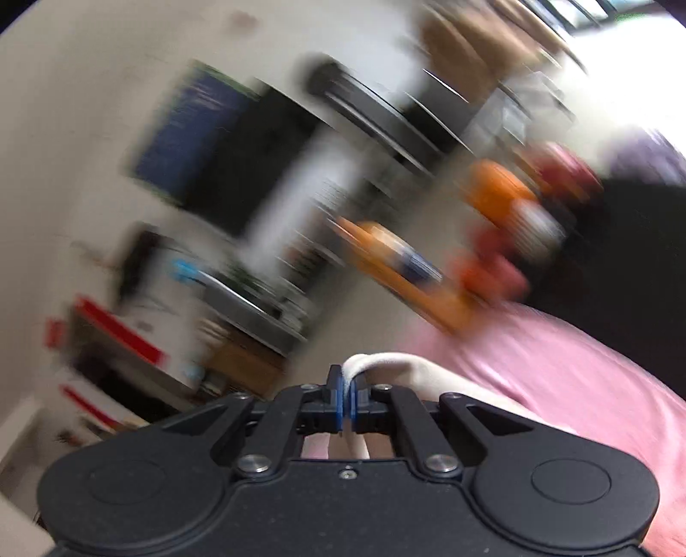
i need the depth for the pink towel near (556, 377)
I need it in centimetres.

35.8

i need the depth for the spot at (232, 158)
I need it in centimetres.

214.3

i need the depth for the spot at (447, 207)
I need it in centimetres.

184.3

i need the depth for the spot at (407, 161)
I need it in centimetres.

217.4

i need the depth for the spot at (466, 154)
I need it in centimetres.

202.1

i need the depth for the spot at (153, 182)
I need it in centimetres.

210.3

